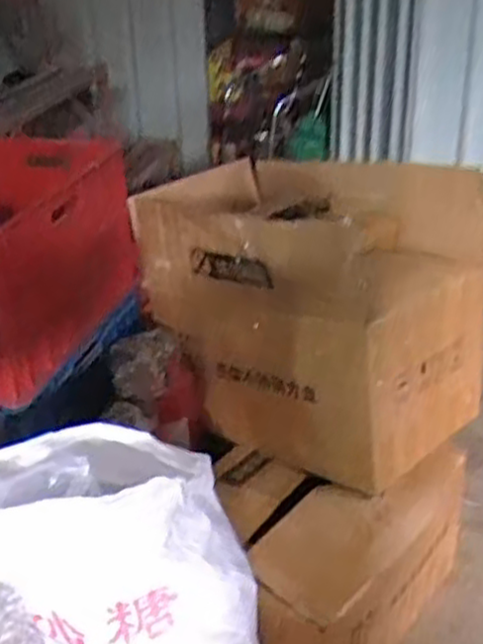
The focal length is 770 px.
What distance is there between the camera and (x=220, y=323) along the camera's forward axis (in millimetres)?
1603

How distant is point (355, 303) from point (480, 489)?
0.835 meters

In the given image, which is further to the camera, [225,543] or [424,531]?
[424,531]

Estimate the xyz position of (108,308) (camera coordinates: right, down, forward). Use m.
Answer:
(-0.299, -0.031, 1.706)

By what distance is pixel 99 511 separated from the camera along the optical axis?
3.407 ft

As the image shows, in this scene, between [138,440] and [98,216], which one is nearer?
[138,440]

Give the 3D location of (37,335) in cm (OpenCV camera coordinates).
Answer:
(-38.5, 2.6, 142.2)

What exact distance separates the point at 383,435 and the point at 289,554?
313 millimetres

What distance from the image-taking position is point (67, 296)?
1.598 m

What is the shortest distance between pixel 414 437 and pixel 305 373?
266 millimetres

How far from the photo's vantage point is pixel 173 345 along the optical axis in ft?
5.306

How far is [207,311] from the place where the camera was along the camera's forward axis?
63.15 inches

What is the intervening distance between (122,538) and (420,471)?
784 mm

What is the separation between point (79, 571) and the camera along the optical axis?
3.552 ft

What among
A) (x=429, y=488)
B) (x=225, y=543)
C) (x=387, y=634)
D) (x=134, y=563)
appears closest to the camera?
(x=134, y=563)

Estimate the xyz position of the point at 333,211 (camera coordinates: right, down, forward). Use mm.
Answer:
(213, -259, 1821)

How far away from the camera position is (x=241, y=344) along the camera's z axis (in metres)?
1.603

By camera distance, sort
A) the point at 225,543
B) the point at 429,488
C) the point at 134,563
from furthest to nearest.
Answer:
1. the point at 429,488
2. the point at 225,543
3. the point at 134,563

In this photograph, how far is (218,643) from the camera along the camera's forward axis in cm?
115.0

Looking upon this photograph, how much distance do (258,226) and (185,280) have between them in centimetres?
24.3

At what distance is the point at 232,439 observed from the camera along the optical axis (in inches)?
68.06

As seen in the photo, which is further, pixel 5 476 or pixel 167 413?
pixel 167 413

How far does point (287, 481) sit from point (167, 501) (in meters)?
0.500
